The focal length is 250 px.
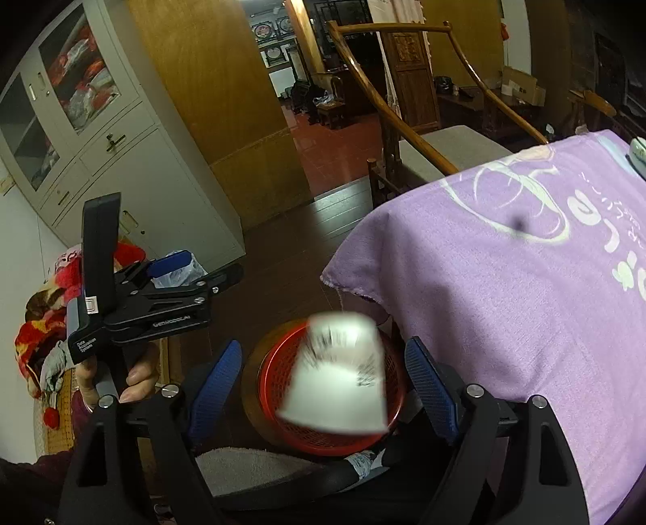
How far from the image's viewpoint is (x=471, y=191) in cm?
19.5

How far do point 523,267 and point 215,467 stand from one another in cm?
42.7

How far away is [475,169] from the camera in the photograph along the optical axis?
8.46 inches

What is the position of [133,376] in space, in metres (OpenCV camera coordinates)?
(-0.164, 0.088, 0.152)

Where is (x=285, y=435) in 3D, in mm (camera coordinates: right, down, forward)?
(-52, 215, 280)

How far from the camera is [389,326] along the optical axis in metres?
0.366

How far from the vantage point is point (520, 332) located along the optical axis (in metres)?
0.119

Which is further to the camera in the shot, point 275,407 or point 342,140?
point 342,140

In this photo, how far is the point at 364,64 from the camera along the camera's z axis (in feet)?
7.829

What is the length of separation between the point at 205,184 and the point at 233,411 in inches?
40.71

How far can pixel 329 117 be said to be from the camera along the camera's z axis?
8.838ft

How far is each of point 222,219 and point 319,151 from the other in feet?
5.117

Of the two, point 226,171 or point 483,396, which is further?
point 226,171

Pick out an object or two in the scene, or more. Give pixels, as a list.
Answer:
- blurred paper cup [337,383]

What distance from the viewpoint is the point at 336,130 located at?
255.4 cm

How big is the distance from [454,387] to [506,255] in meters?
0.132

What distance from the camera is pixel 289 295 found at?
44.19 inches

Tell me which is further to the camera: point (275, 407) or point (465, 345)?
point (275, 407)
